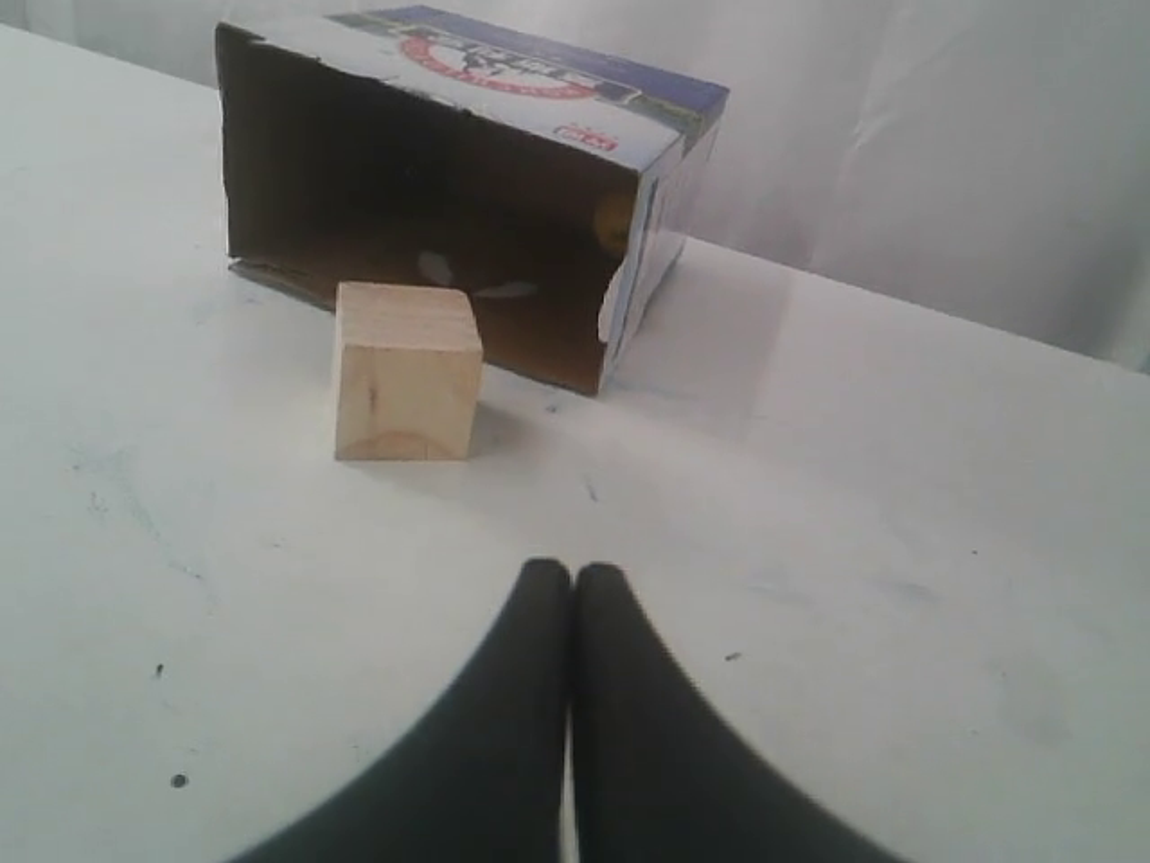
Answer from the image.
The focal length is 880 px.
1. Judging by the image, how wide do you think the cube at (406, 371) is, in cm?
6.2 cm
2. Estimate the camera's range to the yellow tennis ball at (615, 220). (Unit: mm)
429 mm
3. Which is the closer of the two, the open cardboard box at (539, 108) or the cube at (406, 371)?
the cube
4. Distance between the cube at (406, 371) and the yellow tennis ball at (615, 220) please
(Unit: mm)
128 mm
